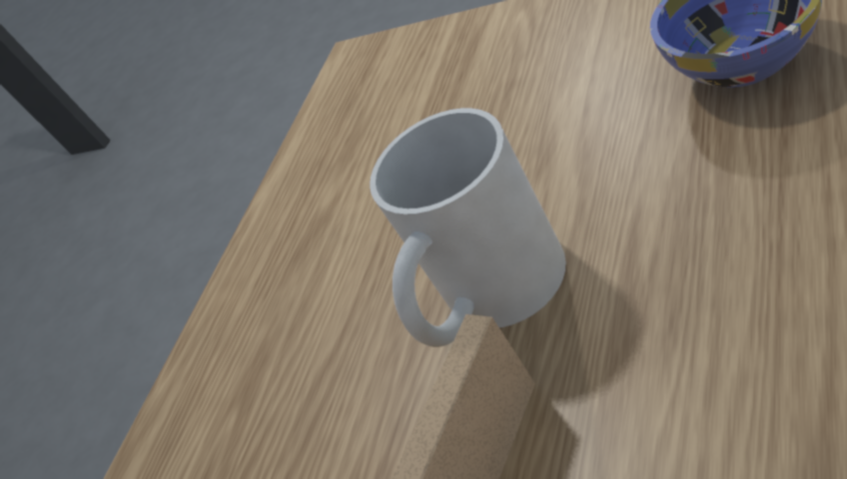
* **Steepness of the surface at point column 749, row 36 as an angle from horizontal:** 1 deg
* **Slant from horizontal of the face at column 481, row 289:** 90 deg
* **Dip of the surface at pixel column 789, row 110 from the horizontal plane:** 0 deg
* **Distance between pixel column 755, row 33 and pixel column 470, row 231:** 9.1 inches
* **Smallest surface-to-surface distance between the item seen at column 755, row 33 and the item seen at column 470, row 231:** 4.3 inches
